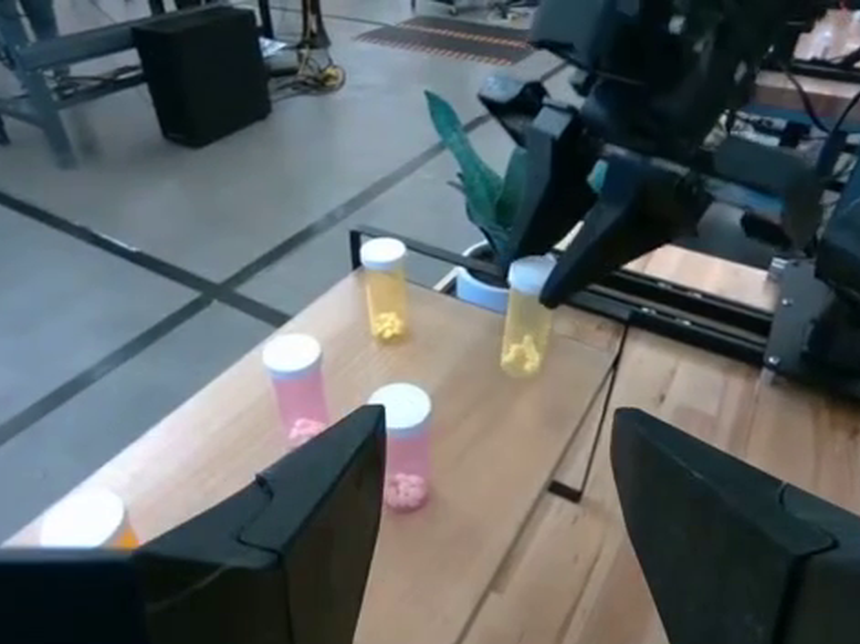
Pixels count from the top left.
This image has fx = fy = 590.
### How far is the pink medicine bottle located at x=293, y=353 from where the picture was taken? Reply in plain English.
The range from the camera to the pink medicine bottle located at x=293, y=353 is 27.7 cm.

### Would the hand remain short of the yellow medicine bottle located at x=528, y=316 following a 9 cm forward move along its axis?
yep

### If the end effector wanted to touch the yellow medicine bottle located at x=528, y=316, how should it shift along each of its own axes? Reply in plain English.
Measured from the fingertips in the gripper's frame, the yellow medicine bottle located at x=528, y=316 lies 2.8 cm right, 4.6 cm down and 21.0 cm forward.

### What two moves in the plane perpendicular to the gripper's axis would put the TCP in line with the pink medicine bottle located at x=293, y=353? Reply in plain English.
To center the pink medicine bottle located at x=293, y=353 on the tool axis, the gripper moves 8.7 cm left and 4.8 cm down.

